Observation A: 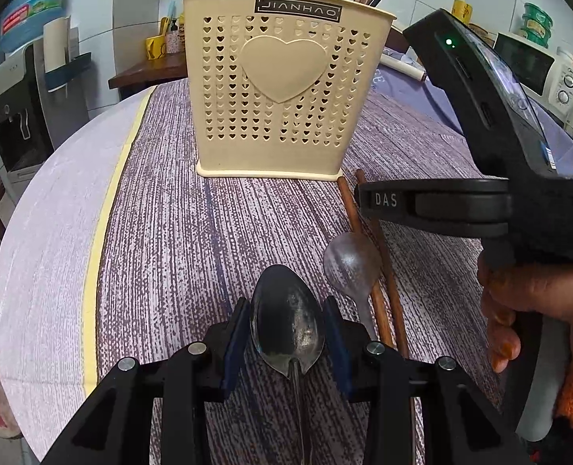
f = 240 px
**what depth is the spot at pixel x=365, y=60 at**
Approximately 5.1 inches.

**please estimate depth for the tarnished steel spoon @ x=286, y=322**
Approximately 4.2 inches.

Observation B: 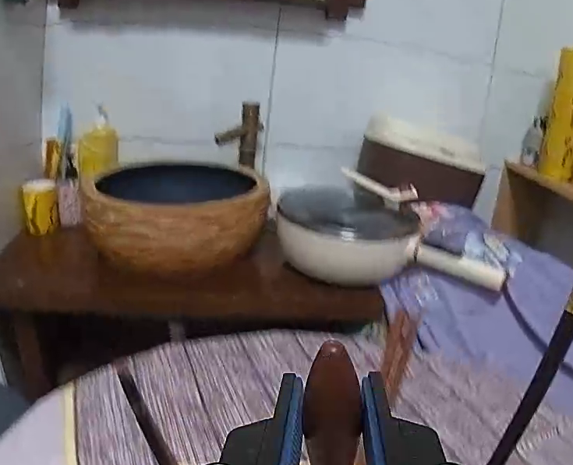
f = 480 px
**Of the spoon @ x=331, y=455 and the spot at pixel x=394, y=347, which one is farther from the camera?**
The spot at pixel x=394, y=347.

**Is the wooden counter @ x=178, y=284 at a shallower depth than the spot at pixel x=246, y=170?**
Yep.

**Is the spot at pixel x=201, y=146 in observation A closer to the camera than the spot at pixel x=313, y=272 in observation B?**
Yep.

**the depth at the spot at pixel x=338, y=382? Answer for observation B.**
Approximately 4.3 inches.

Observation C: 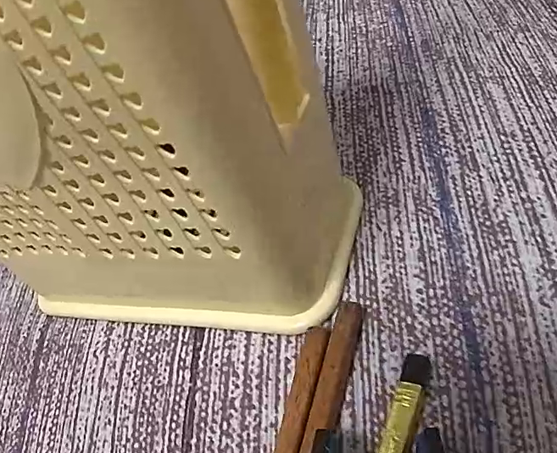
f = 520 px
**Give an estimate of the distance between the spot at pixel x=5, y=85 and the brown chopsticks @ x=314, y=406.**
Approximately 4.3 inches.

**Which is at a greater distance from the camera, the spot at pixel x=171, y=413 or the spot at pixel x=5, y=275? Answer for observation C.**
The spot at pixel x=5, y=275.

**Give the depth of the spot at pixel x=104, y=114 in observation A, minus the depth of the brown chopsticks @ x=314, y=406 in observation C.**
6.2 inches.

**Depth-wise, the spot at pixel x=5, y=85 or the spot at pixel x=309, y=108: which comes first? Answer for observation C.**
The spot at pixel x=5, y=85.

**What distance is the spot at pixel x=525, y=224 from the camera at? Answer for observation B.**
Approximately 52.6 inches.

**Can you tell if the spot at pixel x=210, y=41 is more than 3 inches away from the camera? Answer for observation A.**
Yep.

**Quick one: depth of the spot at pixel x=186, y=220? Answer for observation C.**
Approximately 5.0 inches.

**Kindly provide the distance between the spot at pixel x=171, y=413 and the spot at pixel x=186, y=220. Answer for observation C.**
Approximately 2.5 inches.

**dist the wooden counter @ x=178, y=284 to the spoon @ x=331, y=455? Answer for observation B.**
Approximately 30.3 inches.

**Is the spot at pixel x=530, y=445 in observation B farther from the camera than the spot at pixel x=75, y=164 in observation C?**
Yep.

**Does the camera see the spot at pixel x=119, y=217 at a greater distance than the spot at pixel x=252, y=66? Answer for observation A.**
Yep.

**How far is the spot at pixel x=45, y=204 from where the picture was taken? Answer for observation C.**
Approximately 5.4 inches.

